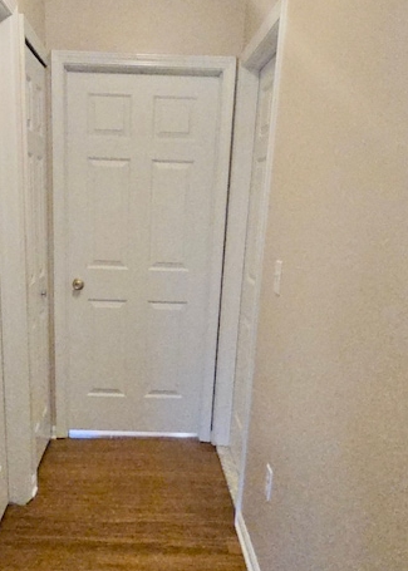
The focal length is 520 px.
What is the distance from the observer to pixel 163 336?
9.83 feet

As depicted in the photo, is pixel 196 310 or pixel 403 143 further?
pixel 196 310

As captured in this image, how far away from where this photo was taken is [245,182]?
113 inches

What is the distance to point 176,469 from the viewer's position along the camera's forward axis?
267 centimetres

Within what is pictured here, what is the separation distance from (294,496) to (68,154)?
2081 mm

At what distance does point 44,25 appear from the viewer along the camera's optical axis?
2.71 meters

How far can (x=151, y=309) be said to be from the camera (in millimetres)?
2966

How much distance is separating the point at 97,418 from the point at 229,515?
3.55 ft

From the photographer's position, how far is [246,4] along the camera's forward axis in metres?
2.79

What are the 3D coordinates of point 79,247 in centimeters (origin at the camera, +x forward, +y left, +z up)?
(287, 69, 19)

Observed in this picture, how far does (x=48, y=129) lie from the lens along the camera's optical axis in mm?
2770

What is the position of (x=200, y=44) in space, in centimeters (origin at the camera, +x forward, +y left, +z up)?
(281, 4, 115)

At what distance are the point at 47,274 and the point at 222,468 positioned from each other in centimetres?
142

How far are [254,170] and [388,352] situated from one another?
1.87 meters

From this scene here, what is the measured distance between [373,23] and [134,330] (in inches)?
79.6

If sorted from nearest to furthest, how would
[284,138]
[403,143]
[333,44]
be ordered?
1. [403,143]
2. [333,44]
3. [284,138]

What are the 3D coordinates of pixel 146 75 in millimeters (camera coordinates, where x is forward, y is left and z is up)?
(2837, 311, 1028)

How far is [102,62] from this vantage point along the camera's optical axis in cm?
274

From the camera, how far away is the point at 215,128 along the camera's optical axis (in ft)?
9.52

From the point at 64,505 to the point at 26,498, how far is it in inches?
7.0

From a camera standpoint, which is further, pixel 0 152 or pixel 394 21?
pixel 0 152

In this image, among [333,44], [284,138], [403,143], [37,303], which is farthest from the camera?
[37,303]

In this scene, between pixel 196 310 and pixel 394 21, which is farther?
pixel 196 310
